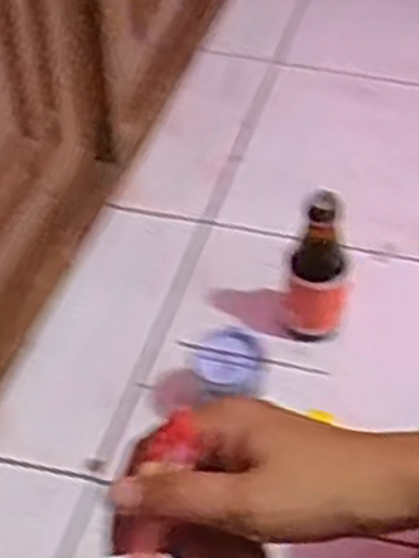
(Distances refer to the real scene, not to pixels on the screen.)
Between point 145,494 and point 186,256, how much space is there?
0.479 meters

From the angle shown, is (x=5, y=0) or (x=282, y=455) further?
(x=5, y=0)

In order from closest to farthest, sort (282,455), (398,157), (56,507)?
(282,455)
(56,507)
(398,157)

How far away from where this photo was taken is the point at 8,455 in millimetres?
738

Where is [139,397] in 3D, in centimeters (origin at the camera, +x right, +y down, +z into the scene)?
(-5.4, 9.3, 77.5)

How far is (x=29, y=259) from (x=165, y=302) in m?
0.145

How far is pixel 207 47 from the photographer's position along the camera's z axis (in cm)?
118.3

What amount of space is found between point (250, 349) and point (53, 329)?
0.181 meters

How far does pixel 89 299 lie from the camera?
33.21 inches

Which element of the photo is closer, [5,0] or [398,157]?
[5,0]

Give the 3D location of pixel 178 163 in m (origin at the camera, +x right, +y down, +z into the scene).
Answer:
(-0.031, -0.120, 1.018)

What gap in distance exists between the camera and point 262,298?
84.6 cm

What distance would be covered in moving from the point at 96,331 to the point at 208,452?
407mm

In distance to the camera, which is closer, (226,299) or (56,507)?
(56,507)

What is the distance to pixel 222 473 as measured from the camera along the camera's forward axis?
432mm

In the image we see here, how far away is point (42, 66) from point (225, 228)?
0.770ft

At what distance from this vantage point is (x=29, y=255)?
35.99 inches

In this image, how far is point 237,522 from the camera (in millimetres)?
423

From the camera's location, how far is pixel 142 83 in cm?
98.1

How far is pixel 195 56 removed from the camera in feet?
3.770

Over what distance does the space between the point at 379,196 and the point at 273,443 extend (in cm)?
55.0

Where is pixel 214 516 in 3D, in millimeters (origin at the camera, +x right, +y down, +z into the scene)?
(3, 103, 424)

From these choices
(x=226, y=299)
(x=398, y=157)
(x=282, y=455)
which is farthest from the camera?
(x=398, y=157)
